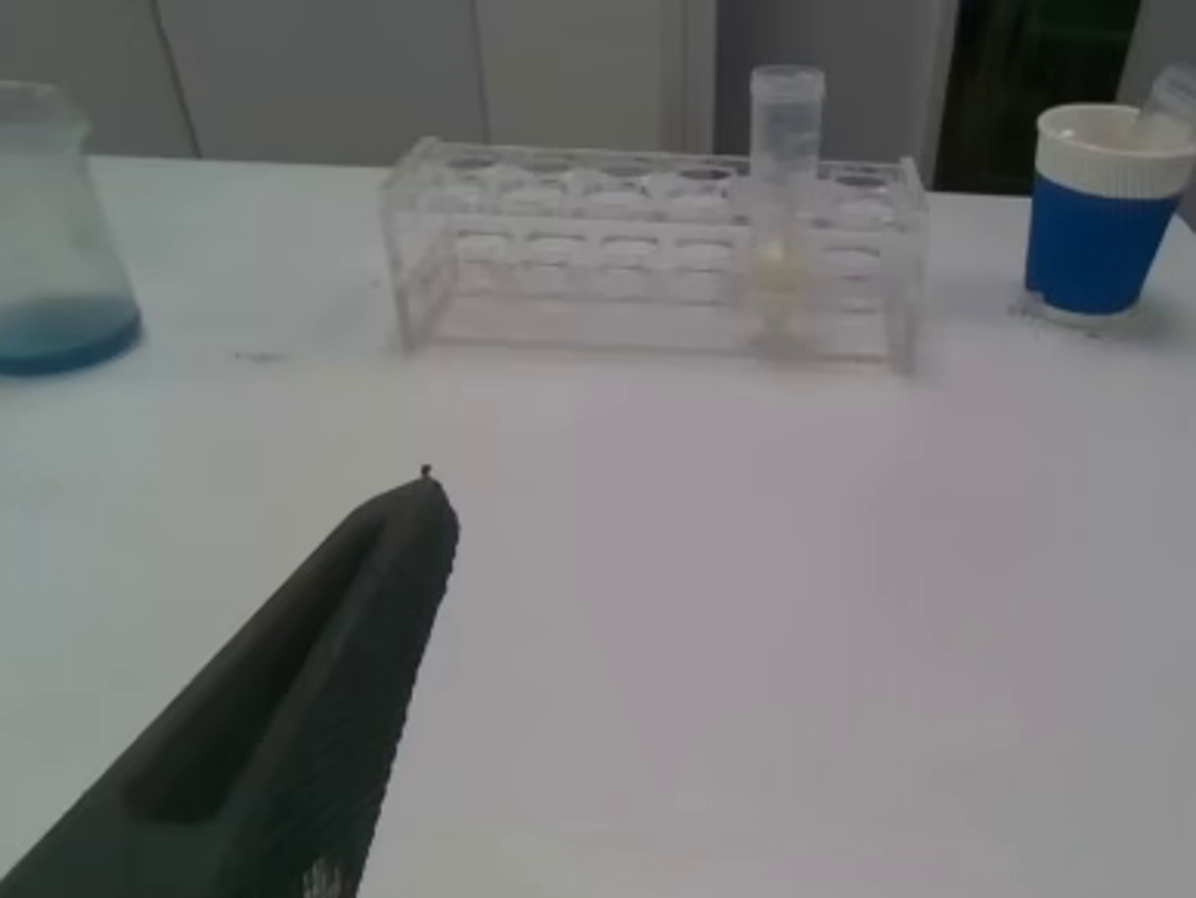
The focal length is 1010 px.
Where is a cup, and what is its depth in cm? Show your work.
Location: (1113, 168)
Opposite edges: (1104, 318), (1124, 106)
Size in the image = sqrt((1124 - 1104)**2 + (318 - 106)**2) = 213 px
Real size ~ 10.4 cm
Distance from the camera = focal length * real size / size in the image = 1010 * 10.4 / 213 = 49.3 cm
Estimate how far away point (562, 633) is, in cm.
32.3
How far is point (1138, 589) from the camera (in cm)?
34.9
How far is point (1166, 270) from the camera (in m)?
0.57
